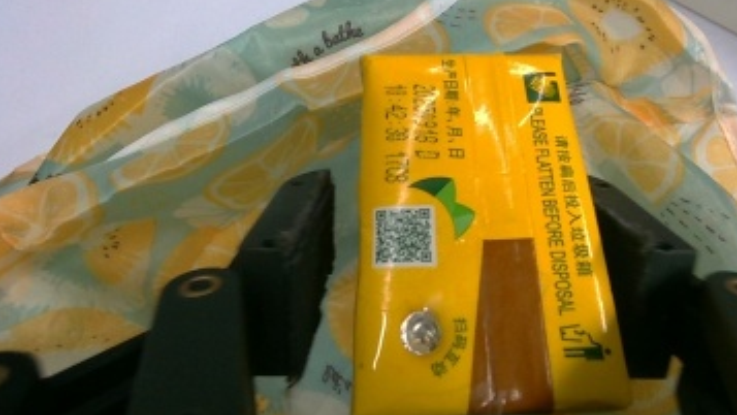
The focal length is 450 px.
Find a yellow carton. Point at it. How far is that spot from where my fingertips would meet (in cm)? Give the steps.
Where the fingertips would meet: pixel (442, 205), depth ~ 11.4 cm
Yellow carton: pixel (488, 337), depth ~ 6.2 cm
Ahead = object depth - fingertip depth = 6.2 - 11.4 = -5.2 cm
Right of the fingertips ~ 0.2 cm
Down from the fingertips ~ 1.5 cm
Straight-line distance = sqrt(ahead**2 + right**2 + down**2) = sqrt((-5.2)**2 + 0.2**2 + 1.5**2) = 5.4 cm
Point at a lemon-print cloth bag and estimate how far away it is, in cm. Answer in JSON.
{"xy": [129, 211], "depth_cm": 13.5}
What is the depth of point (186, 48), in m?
0.22
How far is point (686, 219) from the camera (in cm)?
11.7
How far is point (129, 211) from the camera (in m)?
0.14
